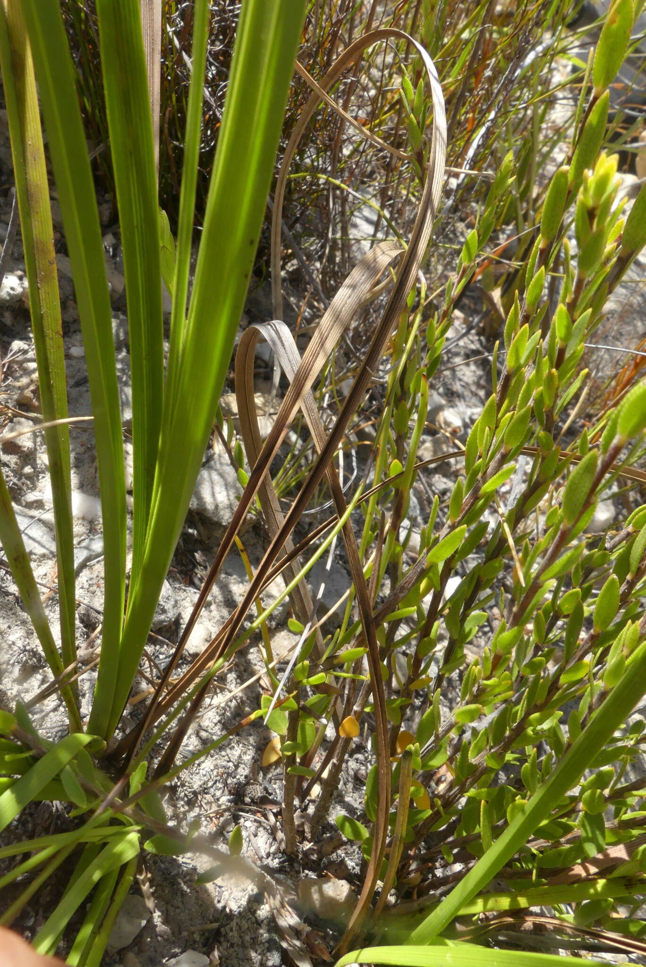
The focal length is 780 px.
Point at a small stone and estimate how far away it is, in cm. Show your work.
Location: (216, 490)
Edge pixels: (215, 522), (218, 453)
Apparent size = sqrt((218 - 215)^2 + (522 - 453)^2) = 69 px
Actual size ≈ 3.7 cm
Distance from the camera = focal length * actual size / apparent size = 780 * 3.7 / 69 = 41.8 cm
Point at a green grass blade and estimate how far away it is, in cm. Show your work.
Location: (84, 888)
Edge pixels: (35, 949), (133, 832)
Apparent size = sqrt((133 - 35)^2 + (949 - 832)^2) = 153 px
Actual size ≈ 4.8 cm
Distance from the camera = focal length * actual size / apparent size = 780 * 4.8 / 153 = 24.5 cm
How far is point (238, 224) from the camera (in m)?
0.182
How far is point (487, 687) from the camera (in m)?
0.265
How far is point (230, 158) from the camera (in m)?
0.178
